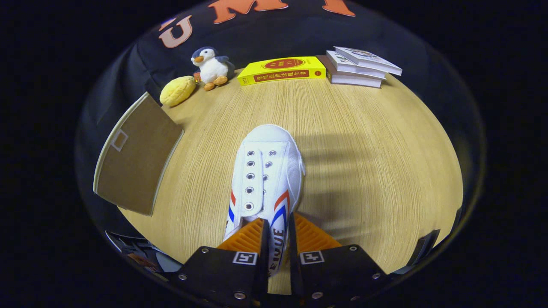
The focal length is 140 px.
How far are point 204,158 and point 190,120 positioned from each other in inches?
7.59

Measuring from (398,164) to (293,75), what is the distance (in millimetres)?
354

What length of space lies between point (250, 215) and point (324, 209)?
0.092m

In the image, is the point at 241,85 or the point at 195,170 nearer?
the point at 195,170

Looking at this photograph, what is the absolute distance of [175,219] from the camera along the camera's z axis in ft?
0.598

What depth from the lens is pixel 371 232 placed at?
0.128 metres

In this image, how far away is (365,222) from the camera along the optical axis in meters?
0.138

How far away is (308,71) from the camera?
0.996ft

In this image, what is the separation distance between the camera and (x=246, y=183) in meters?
0.142

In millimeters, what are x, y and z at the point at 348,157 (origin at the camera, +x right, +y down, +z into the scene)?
(104, -3, 188)

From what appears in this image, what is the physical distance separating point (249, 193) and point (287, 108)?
0.208 meters

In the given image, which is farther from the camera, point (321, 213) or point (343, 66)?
point (343, 66)

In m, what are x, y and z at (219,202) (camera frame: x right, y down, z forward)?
(-0.087, 0.073, 0.188)

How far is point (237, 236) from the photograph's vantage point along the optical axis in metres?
0.095

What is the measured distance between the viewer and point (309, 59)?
1.136ft

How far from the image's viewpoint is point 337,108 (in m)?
0.241

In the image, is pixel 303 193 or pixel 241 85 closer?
pixel 303 193
